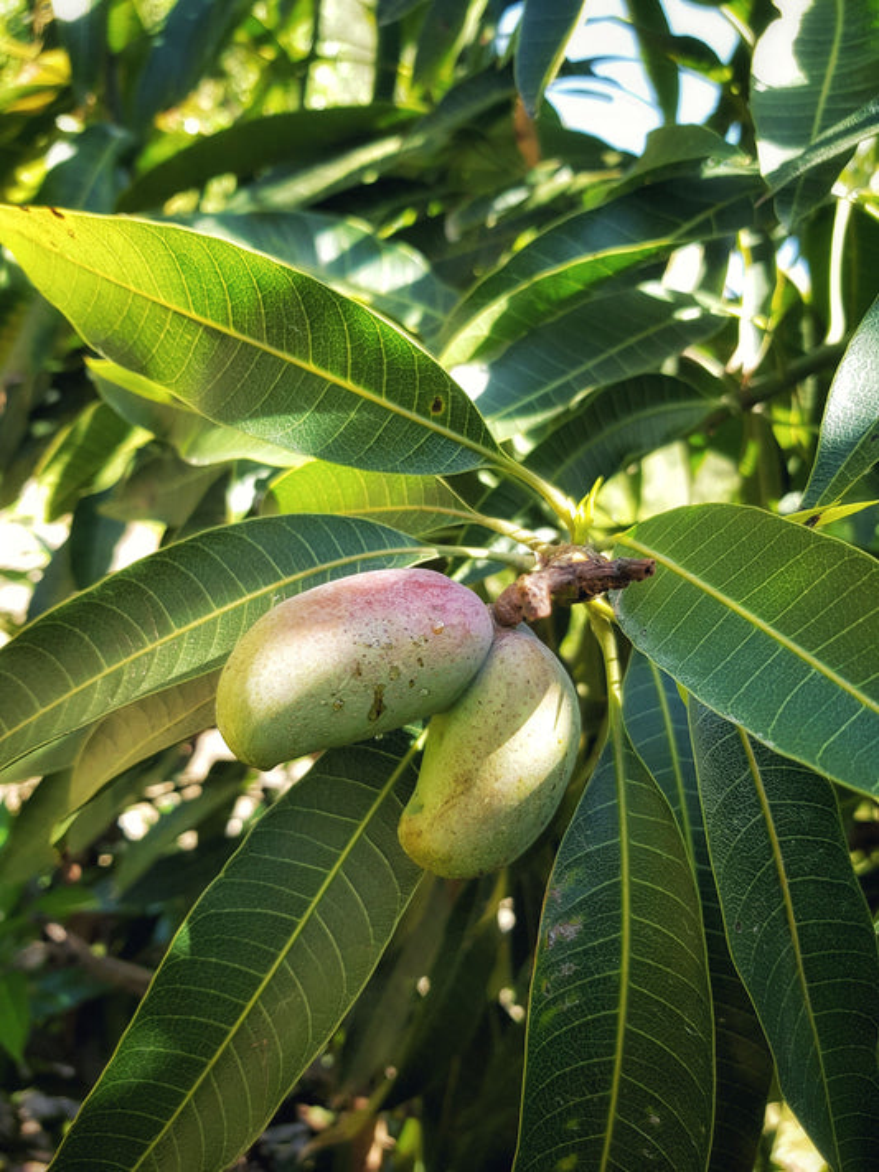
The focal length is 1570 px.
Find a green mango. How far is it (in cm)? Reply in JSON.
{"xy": [348, 665], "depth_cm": 46.2}
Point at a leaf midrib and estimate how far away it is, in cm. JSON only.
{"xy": [267, 346], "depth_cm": 51.8}
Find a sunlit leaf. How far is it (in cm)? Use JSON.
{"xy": [368, 496], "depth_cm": 58.7}
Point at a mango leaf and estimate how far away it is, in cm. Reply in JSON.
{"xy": [594, 256], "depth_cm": 59.8}
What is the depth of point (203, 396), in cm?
52.0
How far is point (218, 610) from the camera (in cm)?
53.2
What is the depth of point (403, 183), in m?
0.855
